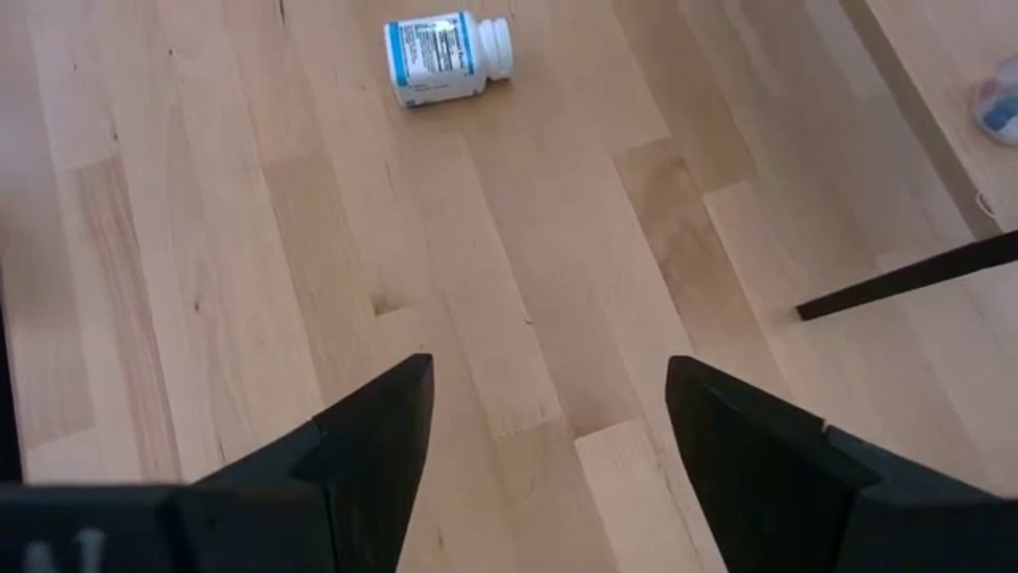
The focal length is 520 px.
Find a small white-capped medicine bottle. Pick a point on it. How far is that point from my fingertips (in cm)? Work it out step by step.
Where the fingertips would meet: pixel (555, 375), depth: about 10.9 cm
Small white-capped medicine bottle: pixel (450, 53), depth: about 34.1 cm
Ahead = object depth - fingertip depth = 34.1 - 10.9 = 23.2 cm
Right of the fingertips: about -4.6 cm
Down from the fingertips: about -17.2 cm
Straight-line distance = sqrt(ahead^2 + right^2 + down^2) = sqrt(23.2^2 + (-4.6)^2 + (-17.2)^2) = 29.2 cm
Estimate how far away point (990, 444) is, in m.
0.32
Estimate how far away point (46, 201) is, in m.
0.36
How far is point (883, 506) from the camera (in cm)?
5.4
